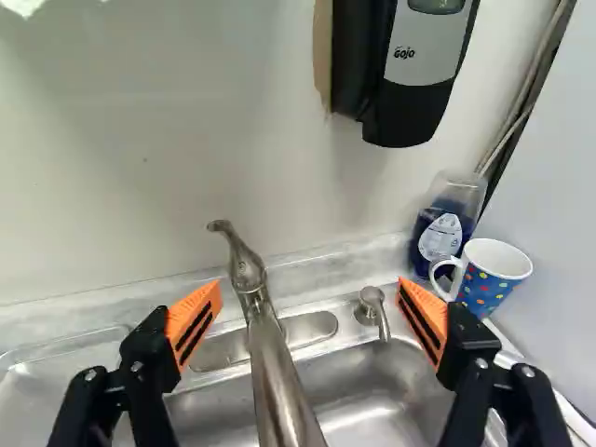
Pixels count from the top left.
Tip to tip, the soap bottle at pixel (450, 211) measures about 20.6cm.
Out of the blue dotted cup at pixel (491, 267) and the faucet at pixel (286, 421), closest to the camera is the faucet.
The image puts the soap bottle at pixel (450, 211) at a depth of 36.1cm.
